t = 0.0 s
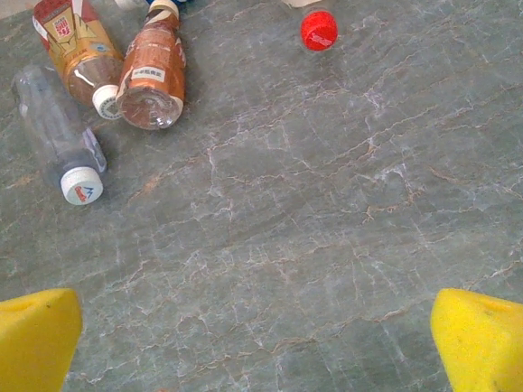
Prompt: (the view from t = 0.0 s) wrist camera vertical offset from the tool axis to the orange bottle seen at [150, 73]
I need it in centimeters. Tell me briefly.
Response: Roughly 1.8 cm up.

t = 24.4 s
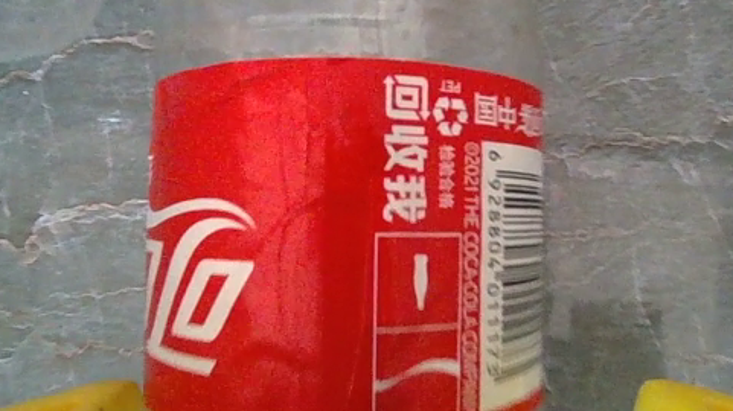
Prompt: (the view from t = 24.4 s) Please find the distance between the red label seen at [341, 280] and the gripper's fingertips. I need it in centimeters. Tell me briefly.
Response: Roughly 3.5 cm.

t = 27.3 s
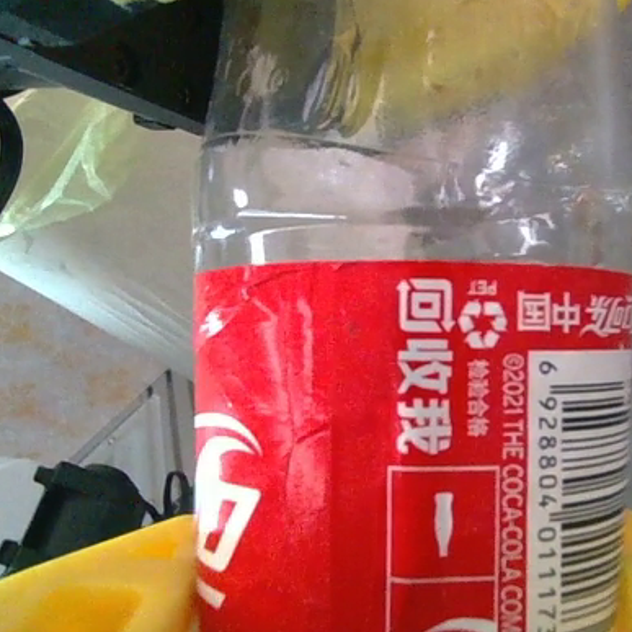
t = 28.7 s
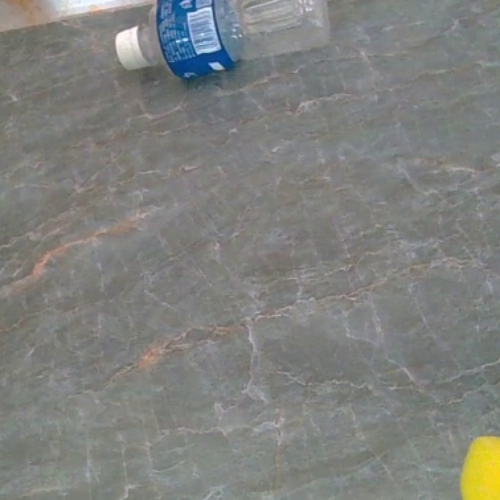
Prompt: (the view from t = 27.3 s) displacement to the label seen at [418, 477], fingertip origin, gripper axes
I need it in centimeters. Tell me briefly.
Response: Looks like 0.1 cm right, 3.0 cm up and 1.9 cm back.

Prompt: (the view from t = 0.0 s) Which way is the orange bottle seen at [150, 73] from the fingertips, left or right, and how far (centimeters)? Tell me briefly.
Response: Looks like 8.8 cm left.

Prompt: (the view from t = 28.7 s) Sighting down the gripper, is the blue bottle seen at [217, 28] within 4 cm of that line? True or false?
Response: False.

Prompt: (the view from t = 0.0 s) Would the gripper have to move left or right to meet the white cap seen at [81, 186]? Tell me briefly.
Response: Pretty sure it's left.

